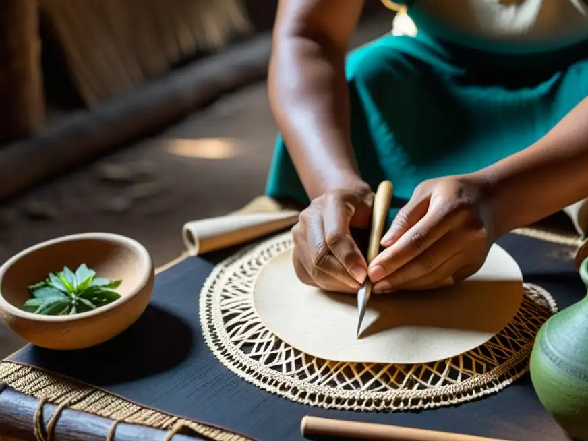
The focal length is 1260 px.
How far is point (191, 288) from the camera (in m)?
1.353
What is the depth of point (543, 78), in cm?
158.5
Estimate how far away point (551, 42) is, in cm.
153.1
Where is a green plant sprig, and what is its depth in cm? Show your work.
Location: (71, 292)
Edges: (24, 302), (121, 282)
Apparent span = √((121 - 24)² + (302 - 282)²) = 99 px
True span ≈ 9.9 cm
Distance from the camera = focal length · true span / apparent span = 1260 · 9.9 / 99 = 126.0 cm
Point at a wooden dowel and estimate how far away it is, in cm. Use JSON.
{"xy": [425, 437], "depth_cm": 110.3}
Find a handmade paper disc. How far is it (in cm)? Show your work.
Location: (390, 313)
Edges: (259, 317), (516, 309)
Apparent span = √((516 - 259)² + (317 - 309)²) = 257 px
True span ≈ 25.6 cm
Distance from the camera = focal length · true span / apparent span = 1260 · 25.6 / 257 = 125.5 cm
